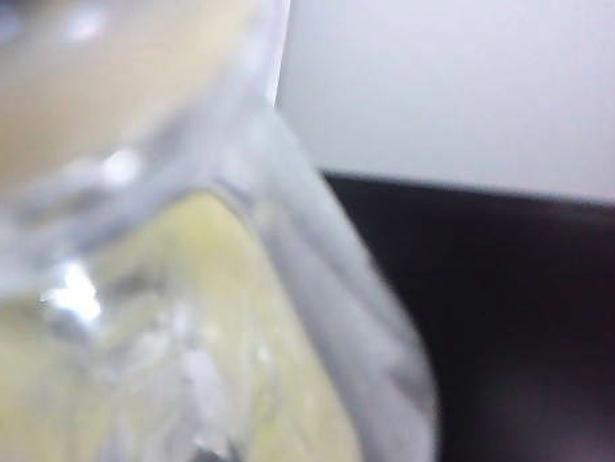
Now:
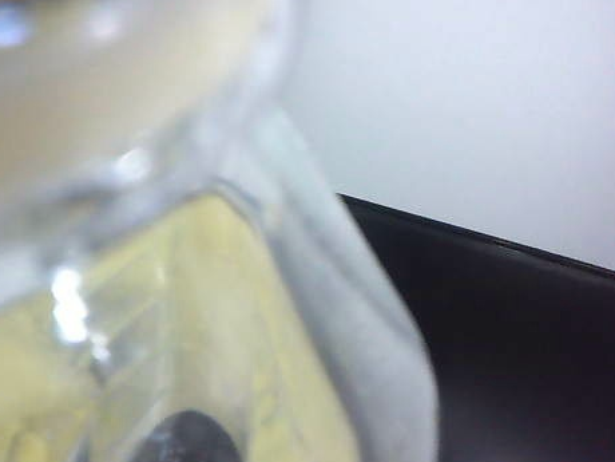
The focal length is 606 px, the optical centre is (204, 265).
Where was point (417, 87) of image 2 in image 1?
[444, 57]
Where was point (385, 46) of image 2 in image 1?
[402, 21]
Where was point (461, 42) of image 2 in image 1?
[484, 2]
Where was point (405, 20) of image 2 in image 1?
out of view
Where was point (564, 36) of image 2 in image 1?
out of view
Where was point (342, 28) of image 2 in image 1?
[354, 11]
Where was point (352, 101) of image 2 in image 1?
[376, 83]
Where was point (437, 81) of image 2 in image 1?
[465, 47]
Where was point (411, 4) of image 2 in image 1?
out of view
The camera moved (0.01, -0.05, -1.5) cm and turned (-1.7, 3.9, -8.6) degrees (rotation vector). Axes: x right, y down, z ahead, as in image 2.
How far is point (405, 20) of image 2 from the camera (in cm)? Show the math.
Match in image 1: out of view, so can't triangulate
Depth by eye: about 32.1 cm
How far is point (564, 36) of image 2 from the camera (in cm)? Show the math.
Match in image 1: out of view, so can't triangulate
Depth by eye: about 30.2 cm
